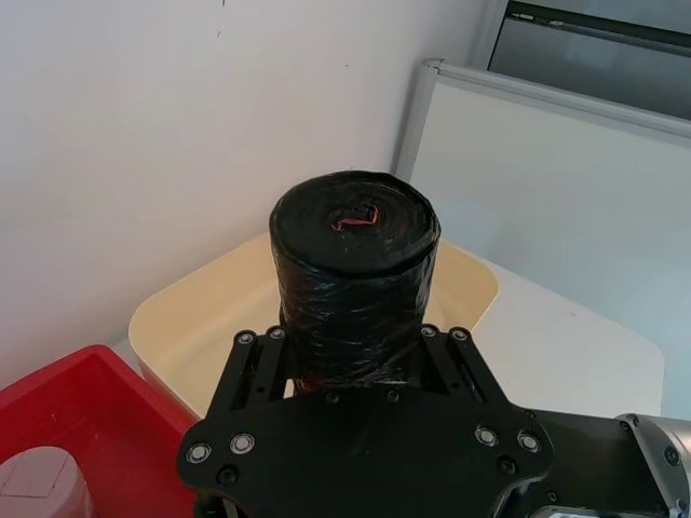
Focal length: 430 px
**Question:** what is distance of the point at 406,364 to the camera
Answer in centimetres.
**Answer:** Around 15.6 cm

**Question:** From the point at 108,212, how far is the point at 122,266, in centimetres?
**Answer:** Around 6.5 cm

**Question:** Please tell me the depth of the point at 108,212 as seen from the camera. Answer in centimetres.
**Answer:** Around 39.9 cm

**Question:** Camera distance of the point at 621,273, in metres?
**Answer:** Around 0.797 m

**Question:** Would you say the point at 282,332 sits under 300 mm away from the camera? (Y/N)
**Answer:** Y

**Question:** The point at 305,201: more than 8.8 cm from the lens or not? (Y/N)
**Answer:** Y

